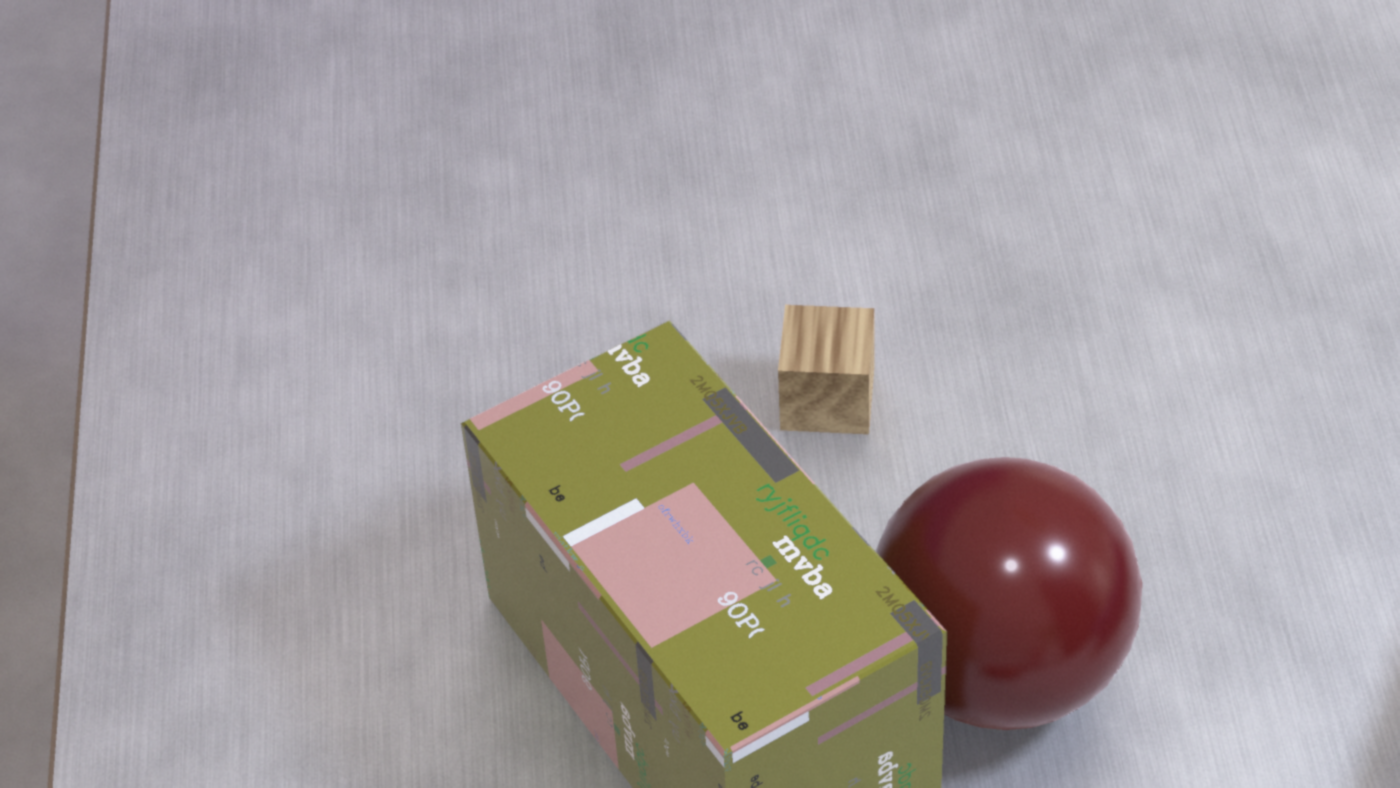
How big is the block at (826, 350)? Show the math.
Actual size ≈ 3.6 cm
Endpoints: (823, 431), (828, 306)
Size in the image = sqrt((828 - 823)^2 + (431 - 306)^2) = 125 px
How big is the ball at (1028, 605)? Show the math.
Actual size ≈ 6.9 cm
Endpoints: (968, 462), (1073, 711)
Size in the image = sqrt((1073 - 968)^2 + (711 - 462)^2) = 270 px
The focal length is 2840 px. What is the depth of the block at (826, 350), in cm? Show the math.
Distance = focal length * actual size / size in the image = 2840 * 3.6 / 125 = 81.8 cm
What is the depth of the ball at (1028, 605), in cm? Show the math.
Distance = focal length * actual size / size in the image = 2840 * 6.9 / 270 = 72.6 cm
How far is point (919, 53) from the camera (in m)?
0.939
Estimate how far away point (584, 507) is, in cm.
71.7
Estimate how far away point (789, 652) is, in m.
0.684
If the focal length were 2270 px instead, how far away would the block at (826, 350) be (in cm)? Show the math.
Distance = focal length * actual size / size in the image = 2270 * 3.6 / 125 = 65.4 cm
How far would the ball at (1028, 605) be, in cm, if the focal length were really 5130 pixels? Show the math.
Distance = focal length * actual size / size in the image = 5130 * 6.9 / 270 = 131.1 cm
